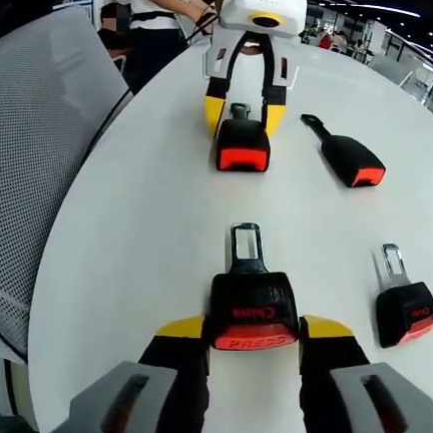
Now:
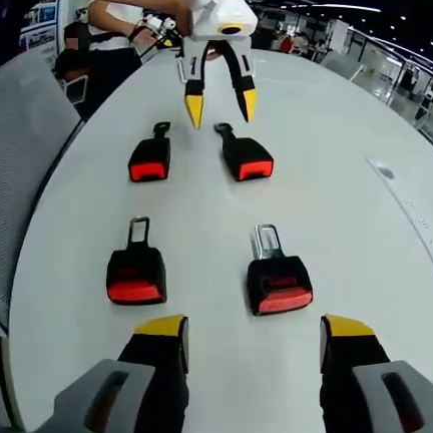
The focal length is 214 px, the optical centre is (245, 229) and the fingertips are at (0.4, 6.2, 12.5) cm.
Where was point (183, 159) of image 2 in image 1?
[277, 151]
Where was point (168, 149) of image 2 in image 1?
[263, 135]
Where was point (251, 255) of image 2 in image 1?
[375, 277]
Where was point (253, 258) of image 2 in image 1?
[379, 281]
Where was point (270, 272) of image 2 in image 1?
[410, 301]
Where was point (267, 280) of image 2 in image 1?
[409, 310]
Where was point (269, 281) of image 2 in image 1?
[411, 311]
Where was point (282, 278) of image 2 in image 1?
[420, 308]
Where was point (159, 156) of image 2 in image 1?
[253, 142]
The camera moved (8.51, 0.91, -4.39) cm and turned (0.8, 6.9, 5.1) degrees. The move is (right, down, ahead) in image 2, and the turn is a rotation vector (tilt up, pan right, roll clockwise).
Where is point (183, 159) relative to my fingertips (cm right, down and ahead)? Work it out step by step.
In image 1: (277, 151)
Lens distortion: too large to triangulate
Depth by eye ≈ 27.6 cm
Right of the camera ≈ -8.5 cm
Down from the camera ≈ -9.6 cm
Offset = (right, down, depth) - fingertips = (-8.5, -9.6, 27.6) - (0.4, 6.2, 12.5) = (-8.9, -15.8, 15.1) cm
Between the fingers? no
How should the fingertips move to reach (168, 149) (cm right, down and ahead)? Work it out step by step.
In image 1: (263, 135)
Lens distortion: too large to triangulate
Depth by eye ≈ 25.5 cm
Right of the camera ≈ -10.0 cm
Down from the camera ≈ -10.5 cm
Offset = (right, down, depth) - fingertips = (-10.0, -10.5, 25.5) - (0.4, 6.2, 12.5) = (-10.4, -16.7, 13.0) cm
Between the fingers? no
